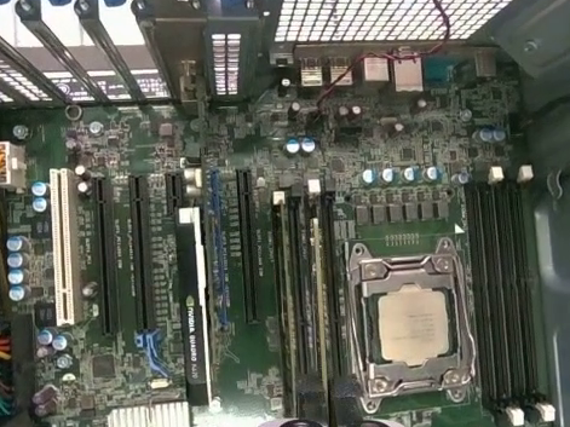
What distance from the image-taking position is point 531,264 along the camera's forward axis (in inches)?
12.03

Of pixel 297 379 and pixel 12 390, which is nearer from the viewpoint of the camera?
pixel 12 390

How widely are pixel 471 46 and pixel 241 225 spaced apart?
0.17m

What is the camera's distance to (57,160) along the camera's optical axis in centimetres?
27.7

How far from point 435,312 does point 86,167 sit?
0.22 m

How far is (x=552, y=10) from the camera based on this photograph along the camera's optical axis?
0.22m

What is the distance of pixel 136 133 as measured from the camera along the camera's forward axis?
284 mm

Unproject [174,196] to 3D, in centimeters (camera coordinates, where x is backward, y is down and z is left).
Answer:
(-28.0, -1.0, 6.4)

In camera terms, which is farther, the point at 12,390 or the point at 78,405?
the point at 78,405

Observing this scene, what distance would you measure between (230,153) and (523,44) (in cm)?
17.1

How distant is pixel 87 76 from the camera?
23.7cm

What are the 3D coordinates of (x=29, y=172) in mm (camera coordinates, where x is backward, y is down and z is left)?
(-274, -23, 145)

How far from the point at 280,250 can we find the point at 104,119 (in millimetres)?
129

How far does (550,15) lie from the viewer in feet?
0.72

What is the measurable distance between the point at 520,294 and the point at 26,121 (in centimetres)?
31.8

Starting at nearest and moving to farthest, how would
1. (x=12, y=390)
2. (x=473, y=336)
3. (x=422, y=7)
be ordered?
1. (x=422, y=7)
2. (x=12, y=390)
3. (x=473, y=336)

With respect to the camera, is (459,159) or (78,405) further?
(459,159)

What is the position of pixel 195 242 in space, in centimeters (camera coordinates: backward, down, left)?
(-21.5, 1.3, 4.0)

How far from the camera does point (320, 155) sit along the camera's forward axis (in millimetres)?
295

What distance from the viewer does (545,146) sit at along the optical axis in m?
0.29

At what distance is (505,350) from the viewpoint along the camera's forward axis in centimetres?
29.8

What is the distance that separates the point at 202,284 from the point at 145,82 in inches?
4.40

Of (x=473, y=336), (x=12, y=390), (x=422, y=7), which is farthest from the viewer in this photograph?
(x=473, y=336)
